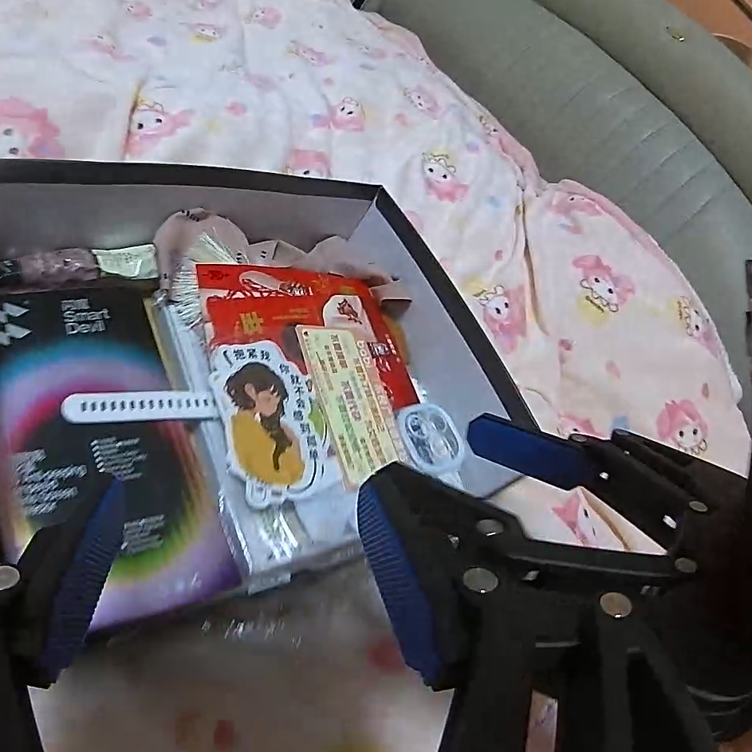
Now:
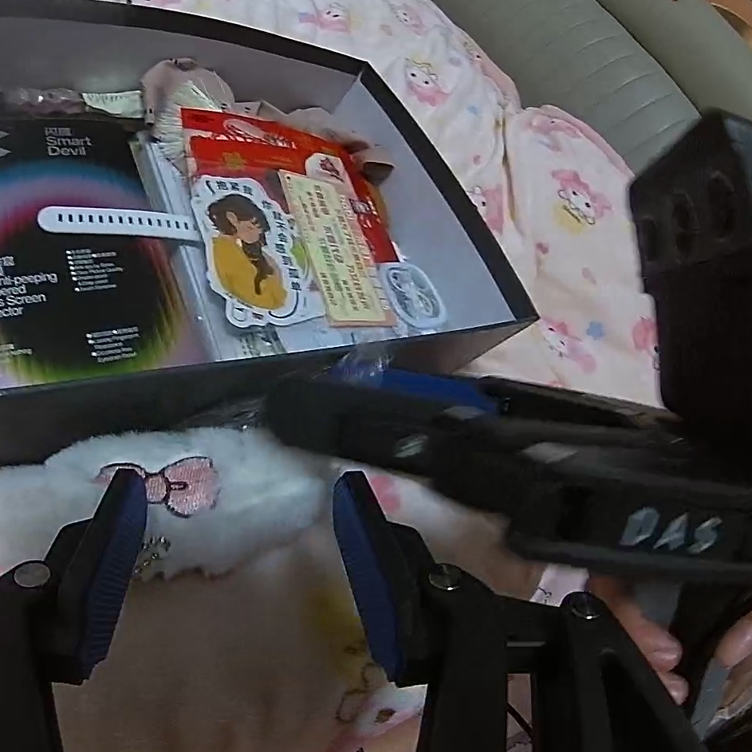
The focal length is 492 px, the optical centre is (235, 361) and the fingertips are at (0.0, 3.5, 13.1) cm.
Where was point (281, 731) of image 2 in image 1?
out of view
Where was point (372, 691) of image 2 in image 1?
out of view
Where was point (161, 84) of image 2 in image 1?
[174, 243]
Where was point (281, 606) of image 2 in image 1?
out of view
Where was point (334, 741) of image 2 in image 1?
out of view
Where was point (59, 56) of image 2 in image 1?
[71, 213]
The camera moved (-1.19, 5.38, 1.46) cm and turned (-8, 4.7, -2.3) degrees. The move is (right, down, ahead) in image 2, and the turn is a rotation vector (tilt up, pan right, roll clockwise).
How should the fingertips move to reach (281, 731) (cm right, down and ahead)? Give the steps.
Match in image 1: out of view, so can't triangulate
Depth by eye ≈ 11.1 cm
Right of the camera ≈ 1.3 cm
Down from the camera ≈ 10.6 cm
From the fingertips = (right, down, depth) - fingertips = (1.3, 10.6, 11.1) - (0.0, 3.5, 13.1) = (1.3, 7.1, -2.0) cm
Between the fingers? no
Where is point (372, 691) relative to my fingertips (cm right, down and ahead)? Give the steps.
Match in image 1: out of view, so can't triangulate
Depth by eye ≈ 12.5 cm
Right of the camera ≈ 4.3 cm
Down from the camera ≈ 10.4 cm
From the fingertips = (right, down, depth) - fingertips = (4.3, 10.4, 12.5) - (0.0, 3.5, 13.1) = (4.3, 6.9, -0.6) cm
Between the fingers? no
